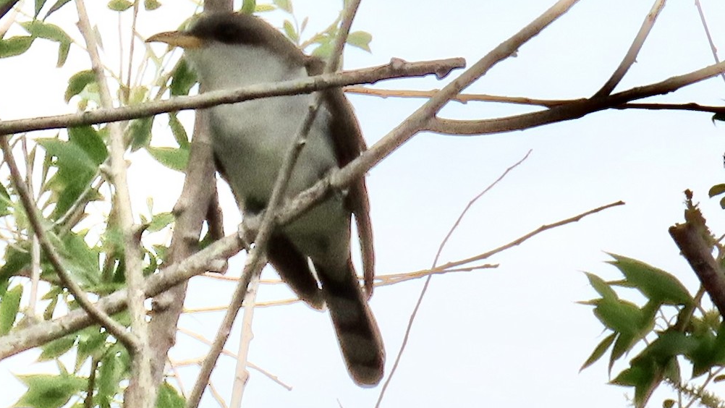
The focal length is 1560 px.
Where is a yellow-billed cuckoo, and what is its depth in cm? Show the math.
Position in the image: (261, 163)
Edges: (220, 12), (381, 375)
Apparent span = sqrt((381 - 220)**2 + (375 - 12)**2) = 397 px
Physical span ~ 22.0 cm
Depth = focal length * physical span / apparent span = 1560 * 22.0 / 397 = 86.4 cm
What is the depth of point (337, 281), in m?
0.91
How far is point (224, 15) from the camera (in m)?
0.84
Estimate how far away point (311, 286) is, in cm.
90.5
